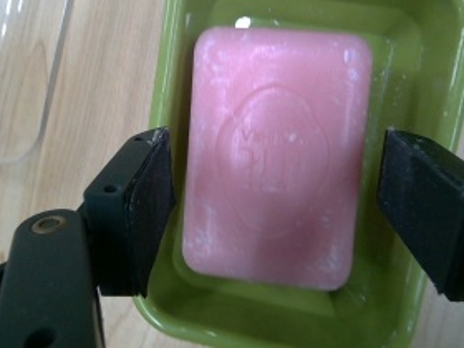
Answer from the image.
The real-world width of the pink soap bar is close to 43mm.
The camera depth at the pink soap bar is 86mm.
The longest side of the pink soap bar is approximately 63mm.
